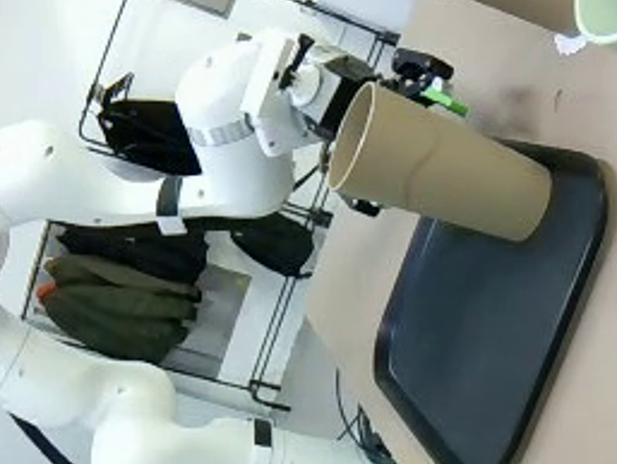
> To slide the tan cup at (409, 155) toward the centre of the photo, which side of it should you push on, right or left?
Right.
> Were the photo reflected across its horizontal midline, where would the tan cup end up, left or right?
Right.
